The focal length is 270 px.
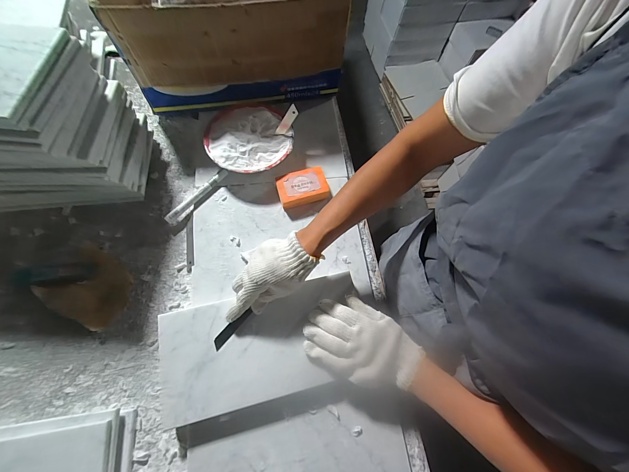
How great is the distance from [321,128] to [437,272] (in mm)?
408

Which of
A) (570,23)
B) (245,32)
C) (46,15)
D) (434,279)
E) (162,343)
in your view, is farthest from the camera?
(46,15)

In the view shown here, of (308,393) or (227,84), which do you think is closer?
(308,393)

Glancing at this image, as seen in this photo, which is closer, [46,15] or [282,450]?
[282,450]

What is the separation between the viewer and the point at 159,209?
1.691ft

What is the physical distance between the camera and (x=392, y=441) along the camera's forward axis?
15.37 inches

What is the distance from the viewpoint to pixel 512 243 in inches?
7.10

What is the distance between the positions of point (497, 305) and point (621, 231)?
85 mm

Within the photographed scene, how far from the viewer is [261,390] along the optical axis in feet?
1.241

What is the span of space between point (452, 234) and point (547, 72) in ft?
0.459

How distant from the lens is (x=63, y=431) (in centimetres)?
35.0

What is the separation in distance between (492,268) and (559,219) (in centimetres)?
5.5

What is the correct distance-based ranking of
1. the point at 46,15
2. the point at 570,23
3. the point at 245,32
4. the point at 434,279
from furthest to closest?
the point at 46,15, the point at 245,32, the point at 434,279, the point at 570,23

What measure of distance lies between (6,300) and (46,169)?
23.2 centimetres

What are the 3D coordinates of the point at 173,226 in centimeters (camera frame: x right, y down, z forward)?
(-26.4, -1.8, 50.4)

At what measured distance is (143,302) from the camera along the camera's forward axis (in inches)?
17.70

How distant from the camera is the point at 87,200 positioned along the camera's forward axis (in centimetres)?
50.8

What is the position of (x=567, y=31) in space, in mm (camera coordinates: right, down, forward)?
(173, -140, 184)

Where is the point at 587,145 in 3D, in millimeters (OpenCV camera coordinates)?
(152, -51, 150)

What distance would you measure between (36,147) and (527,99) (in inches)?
20.86

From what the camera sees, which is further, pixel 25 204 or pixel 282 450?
pixel 25 204

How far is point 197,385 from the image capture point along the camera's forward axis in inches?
14.71

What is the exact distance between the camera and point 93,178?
0.421 m
